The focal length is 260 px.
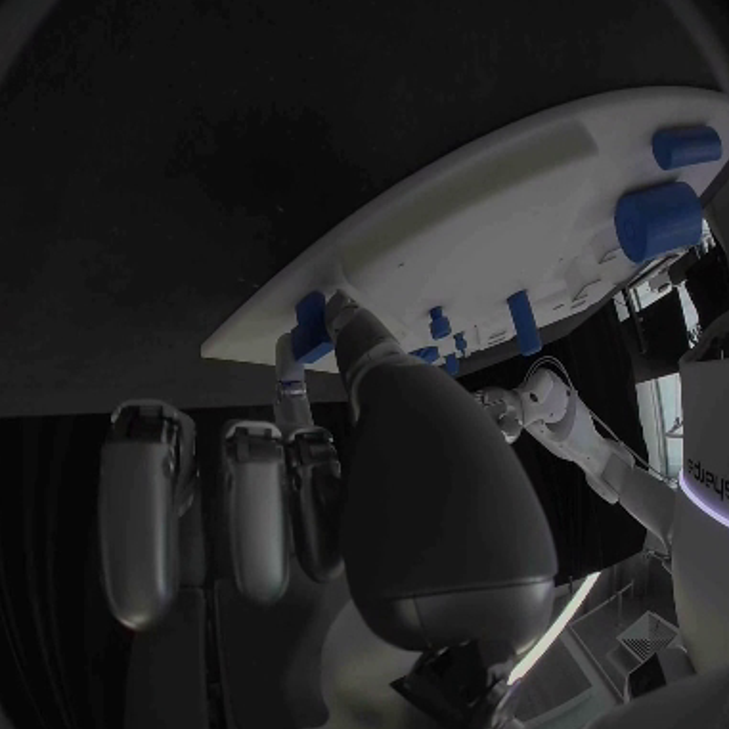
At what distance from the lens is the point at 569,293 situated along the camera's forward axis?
235 mm

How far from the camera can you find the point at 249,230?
0.09 meters

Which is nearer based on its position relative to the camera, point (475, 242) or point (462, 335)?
point (475, 242)

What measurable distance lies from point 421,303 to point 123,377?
0.22 metres

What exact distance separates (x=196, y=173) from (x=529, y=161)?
11.2 centimetres

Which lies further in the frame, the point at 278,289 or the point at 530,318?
the point at 530,318

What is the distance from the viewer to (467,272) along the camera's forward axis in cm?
12.7

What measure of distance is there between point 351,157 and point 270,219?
3.6cm

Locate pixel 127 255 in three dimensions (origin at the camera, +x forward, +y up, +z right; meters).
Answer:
(0.072, 0.038, -0.093)

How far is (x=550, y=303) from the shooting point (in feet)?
0.83

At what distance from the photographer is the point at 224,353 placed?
16.2 centimetres

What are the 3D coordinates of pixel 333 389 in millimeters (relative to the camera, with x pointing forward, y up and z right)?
(401, -31, -48)

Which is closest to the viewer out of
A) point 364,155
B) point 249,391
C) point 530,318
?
point 364,155

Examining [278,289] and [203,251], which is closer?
[203,251]

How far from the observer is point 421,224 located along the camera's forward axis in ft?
0.30

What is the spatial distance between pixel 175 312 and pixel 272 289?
2.24 inches

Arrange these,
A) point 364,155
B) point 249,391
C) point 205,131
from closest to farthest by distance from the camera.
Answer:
1. point 205,131
2. point 364,155
3. point 249,391

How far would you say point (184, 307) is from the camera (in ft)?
0.38

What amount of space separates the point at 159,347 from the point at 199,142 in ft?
0.41

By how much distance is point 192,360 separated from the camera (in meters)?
0.17

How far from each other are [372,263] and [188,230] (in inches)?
2.87

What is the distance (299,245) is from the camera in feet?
0.36

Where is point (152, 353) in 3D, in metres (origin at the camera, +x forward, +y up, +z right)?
(0.135, 0.010, -0.141)
